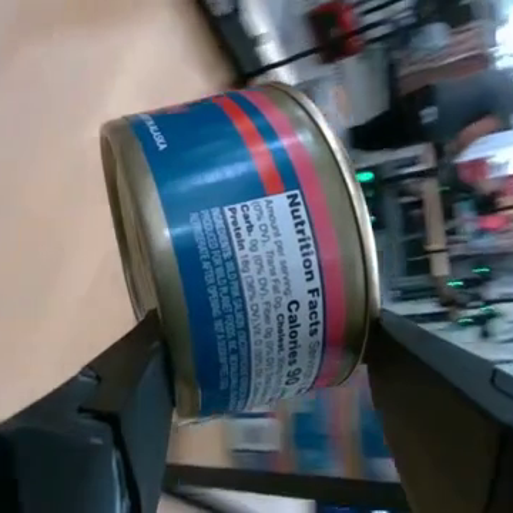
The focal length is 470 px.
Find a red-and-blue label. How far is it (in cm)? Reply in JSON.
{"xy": [245, 244], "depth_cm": 8.8}
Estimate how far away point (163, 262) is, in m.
0.09
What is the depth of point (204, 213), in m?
0.09
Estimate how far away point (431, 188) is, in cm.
353.7
